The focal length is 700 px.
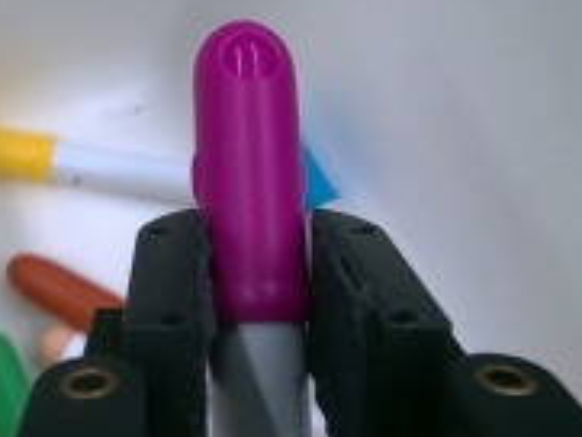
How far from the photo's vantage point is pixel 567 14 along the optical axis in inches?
7.13

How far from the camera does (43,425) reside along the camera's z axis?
0.201ft

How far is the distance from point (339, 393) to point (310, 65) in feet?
0.647

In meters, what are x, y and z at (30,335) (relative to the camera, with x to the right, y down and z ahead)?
(-0.089, 0.040, 0.230)

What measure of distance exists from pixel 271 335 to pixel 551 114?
127 millimetres

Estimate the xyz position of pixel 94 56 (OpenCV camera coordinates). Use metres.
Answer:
(-0.074, -0.061, 0.255)

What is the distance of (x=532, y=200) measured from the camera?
21.2 cm

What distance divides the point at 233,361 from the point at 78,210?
0.560 feet

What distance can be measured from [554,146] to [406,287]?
13.0 centimetres

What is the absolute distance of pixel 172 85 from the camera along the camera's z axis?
280 mm

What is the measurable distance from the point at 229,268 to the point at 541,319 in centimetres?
14.8

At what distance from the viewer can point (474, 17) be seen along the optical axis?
8.05 inches

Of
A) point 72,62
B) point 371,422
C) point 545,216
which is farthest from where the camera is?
point 72,62

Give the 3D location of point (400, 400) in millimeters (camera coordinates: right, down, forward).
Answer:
(12, 20, 79)

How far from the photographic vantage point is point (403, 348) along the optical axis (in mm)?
77

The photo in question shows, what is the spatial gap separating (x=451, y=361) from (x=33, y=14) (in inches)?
7.64

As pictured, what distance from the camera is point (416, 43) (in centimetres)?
22.6

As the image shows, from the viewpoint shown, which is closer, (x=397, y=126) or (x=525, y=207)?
(x=525, y=207)

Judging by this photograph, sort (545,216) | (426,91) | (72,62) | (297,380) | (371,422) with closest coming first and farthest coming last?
(371,422), (297,380), (545,216), (426,91), (72,62)

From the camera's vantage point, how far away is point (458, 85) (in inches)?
8.63

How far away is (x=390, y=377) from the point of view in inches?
3.06

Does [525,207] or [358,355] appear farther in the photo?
[525,207]

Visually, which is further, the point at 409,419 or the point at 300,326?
the point at 300,326
